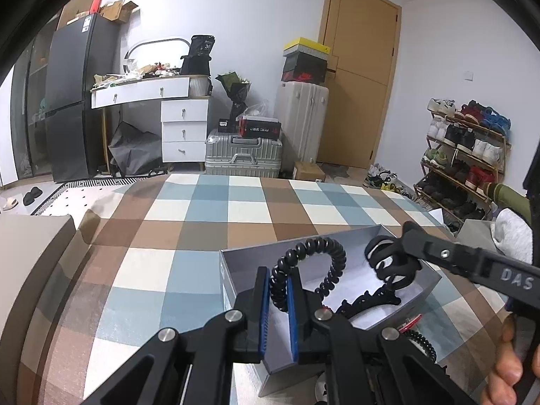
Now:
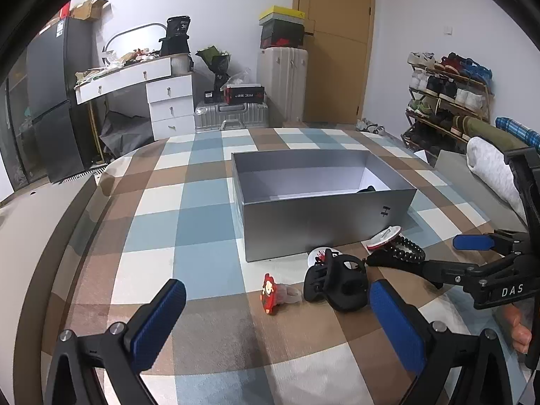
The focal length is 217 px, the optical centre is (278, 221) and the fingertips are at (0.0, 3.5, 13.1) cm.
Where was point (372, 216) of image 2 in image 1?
[387, 317]
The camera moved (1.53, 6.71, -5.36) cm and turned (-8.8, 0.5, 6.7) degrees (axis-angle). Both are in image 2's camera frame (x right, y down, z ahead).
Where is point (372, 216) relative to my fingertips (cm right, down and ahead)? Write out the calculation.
In image 1: (387, 317)
Lens distortion: too large to triangulate
Estimated depth ≈ 19.9 cm
Right of the camera ≈ 9.3 cm
Down from the camera ≈ -0.5 cm
From the fingertips = (right, down, depth) - fingertips = (9.3, -0.5, 19.9) - (0.0, 3.5, 13.1) = (9.3, -4.0, 6.8) cm
Is that point where the fingertips would close? no
